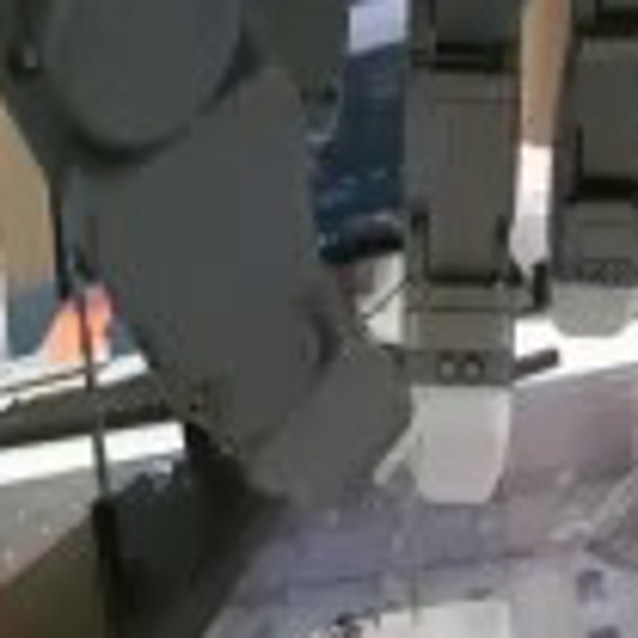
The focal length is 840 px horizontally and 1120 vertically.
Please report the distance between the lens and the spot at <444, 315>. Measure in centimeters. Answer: Approx. 14.5 centimeters.
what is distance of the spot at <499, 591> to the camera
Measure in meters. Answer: Approx. 0.181 meters.
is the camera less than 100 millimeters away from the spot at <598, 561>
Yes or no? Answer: No.
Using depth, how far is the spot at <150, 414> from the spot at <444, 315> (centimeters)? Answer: Approx. 74.2 centimeters.
